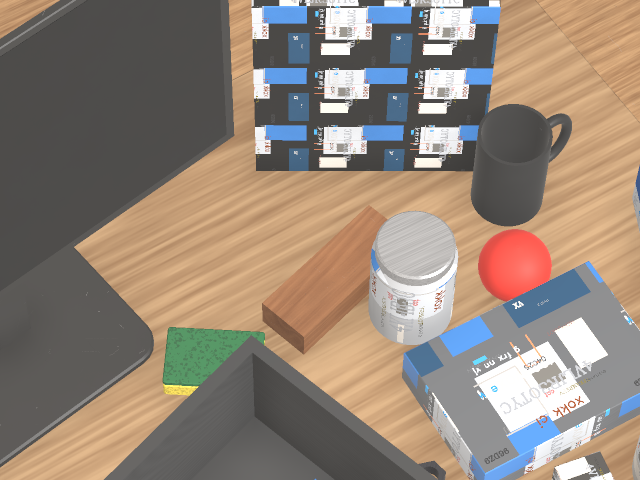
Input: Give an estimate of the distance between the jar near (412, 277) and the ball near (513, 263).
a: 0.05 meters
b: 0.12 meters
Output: b
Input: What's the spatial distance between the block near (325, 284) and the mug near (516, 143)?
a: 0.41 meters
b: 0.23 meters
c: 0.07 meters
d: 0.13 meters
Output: b
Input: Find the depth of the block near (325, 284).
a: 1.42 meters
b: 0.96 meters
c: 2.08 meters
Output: c
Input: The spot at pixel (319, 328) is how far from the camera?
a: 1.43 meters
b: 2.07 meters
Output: b
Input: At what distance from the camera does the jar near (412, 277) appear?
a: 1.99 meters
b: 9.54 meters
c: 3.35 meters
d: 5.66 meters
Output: a
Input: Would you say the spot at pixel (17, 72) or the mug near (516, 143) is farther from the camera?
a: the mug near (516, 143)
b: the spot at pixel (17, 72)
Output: a
